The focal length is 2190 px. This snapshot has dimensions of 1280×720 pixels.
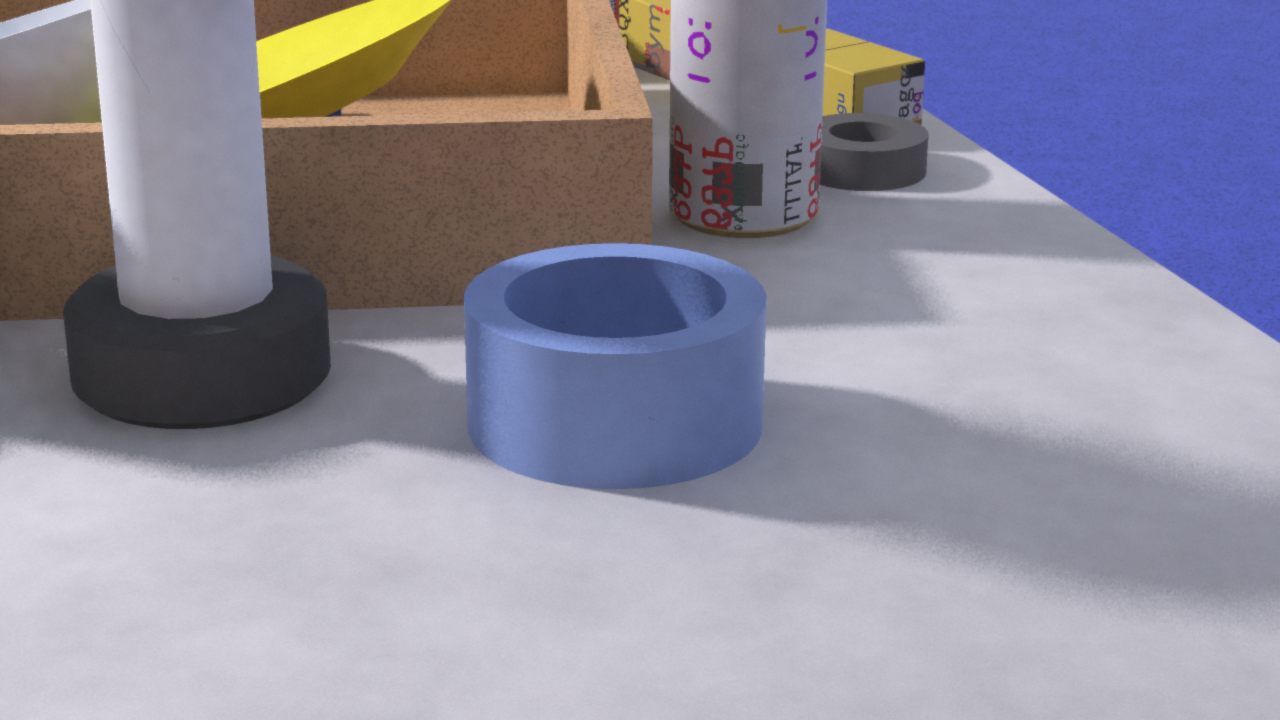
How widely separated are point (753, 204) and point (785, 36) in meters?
0.07

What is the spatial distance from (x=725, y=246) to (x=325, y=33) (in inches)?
9.23

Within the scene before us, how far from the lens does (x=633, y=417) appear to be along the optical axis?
0.71 metres

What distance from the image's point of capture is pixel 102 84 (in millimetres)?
739

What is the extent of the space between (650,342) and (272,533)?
135 millimetres

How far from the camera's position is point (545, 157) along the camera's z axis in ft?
2.78

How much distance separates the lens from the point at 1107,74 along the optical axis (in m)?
4.22

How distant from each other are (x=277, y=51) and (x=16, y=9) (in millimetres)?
152

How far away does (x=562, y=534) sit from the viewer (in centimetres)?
68.8

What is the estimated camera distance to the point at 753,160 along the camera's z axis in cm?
92.2

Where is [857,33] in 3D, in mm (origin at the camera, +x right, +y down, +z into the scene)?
(446, -670, 4493)

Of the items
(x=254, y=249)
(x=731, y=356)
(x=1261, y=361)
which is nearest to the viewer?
(x=731, y=356)

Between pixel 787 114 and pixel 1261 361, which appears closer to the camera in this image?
pixel 1261 361

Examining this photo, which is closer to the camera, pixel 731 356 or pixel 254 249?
pixel 731 356

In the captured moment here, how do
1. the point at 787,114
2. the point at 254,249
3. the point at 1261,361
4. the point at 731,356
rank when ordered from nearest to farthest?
the point at 731,356 < the point at 254,249 < the point at 1261,361 < the point at 787,114

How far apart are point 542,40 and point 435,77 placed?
58 millimetres

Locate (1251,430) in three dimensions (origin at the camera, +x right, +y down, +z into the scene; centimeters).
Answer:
(21.3, 2.5, 76.2)

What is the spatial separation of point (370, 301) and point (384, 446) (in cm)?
12.8

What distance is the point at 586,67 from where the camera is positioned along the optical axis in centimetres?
100.4

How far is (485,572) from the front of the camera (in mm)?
665

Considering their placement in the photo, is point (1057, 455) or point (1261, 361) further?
point (1261, 361)

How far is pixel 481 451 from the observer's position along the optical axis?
0.74 metres

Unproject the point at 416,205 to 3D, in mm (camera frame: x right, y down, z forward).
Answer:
(-87, -60, 849)
